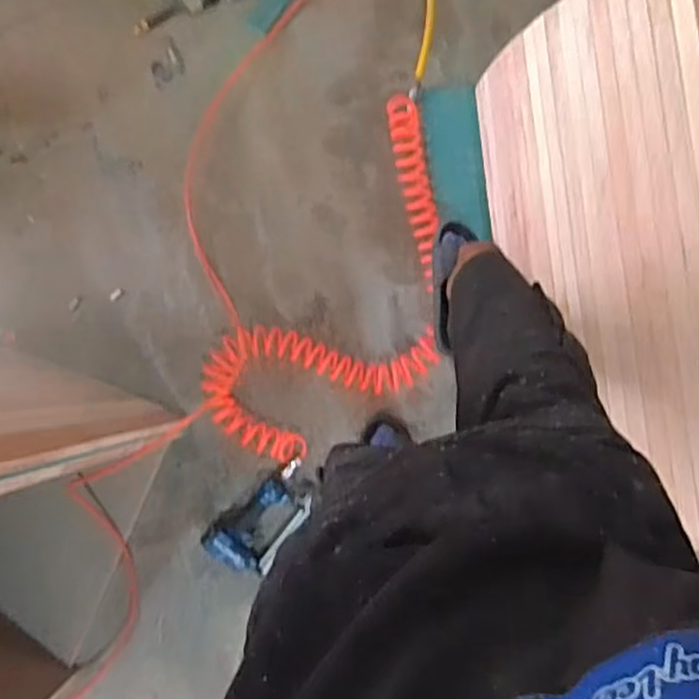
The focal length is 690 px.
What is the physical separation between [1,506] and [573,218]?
118.4 cm

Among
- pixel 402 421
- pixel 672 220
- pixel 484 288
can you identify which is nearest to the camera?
pixel 484 288

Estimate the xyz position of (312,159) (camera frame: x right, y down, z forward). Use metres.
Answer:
(-0.079, -0.415, 1.470)

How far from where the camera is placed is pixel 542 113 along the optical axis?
1126 mm

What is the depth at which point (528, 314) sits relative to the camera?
2.348 ft

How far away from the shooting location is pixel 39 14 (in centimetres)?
149.8

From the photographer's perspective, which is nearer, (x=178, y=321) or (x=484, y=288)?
(x=484, y=288)

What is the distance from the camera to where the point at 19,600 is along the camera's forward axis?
4.593 feet

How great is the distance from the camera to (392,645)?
1.225 feet

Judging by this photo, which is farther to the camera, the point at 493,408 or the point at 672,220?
the point at 672,220

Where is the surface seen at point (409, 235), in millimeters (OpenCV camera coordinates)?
(127, -243, 1435)

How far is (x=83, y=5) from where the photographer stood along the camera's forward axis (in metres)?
1.492

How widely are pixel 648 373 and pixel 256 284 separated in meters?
0.810

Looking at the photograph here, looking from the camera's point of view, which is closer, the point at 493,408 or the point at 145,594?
the point at 493,408

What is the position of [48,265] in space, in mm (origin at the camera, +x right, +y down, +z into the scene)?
(-658, -184, 1492)

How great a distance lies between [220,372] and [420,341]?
417 millimetres

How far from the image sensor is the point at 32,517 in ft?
4.532

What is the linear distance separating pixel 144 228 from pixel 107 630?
0.836m

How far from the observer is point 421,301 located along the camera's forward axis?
4.694ft

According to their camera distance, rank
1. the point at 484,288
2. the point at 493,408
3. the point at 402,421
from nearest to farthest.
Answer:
the point at 493,408 → the point at 484,288 → the point at 402,421

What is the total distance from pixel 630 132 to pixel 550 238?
0.219 m

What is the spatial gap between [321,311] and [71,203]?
1.956ft

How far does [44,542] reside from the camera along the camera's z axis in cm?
139.9
